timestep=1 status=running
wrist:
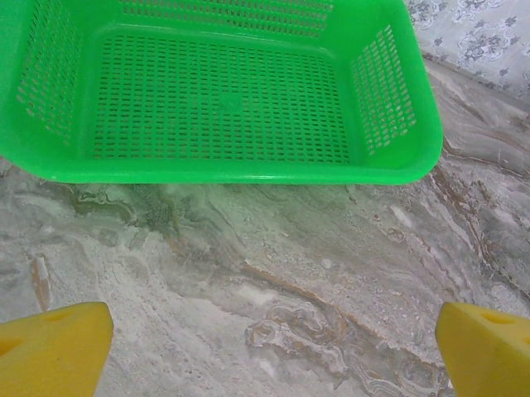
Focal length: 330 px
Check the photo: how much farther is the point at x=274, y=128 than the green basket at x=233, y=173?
0.133 m
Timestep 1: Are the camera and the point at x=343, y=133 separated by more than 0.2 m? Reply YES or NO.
YES
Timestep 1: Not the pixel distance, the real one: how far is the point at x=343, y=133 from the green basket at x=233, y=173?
0.204 m
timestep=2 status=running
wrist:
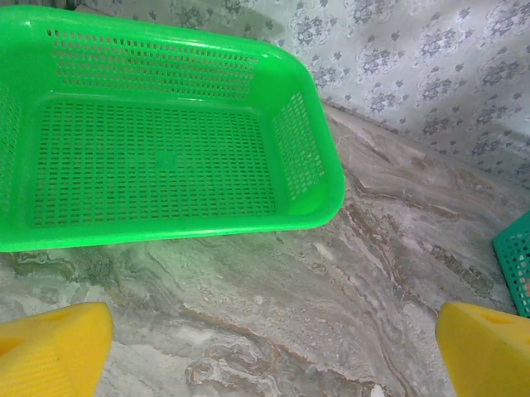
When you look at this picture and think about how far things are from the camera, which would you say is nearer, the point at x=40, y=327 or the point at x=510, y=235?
the point at x=40, y=327
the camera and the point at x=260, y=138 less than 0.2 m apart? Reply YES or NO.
NO
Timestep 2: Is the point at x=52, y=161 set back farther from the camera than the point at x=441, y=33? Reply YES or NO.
NO
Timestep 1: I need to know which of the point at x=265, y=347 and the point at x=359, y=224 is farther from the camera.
the point at x=359, y=224
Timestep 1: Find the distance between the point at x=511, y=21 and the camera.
0.431 m
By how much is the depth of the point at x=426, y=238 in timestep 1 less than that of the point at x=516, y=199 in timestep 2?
0.258 m
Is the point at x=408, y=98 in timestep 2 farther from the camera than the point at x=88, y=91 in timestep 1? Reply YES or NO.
YES
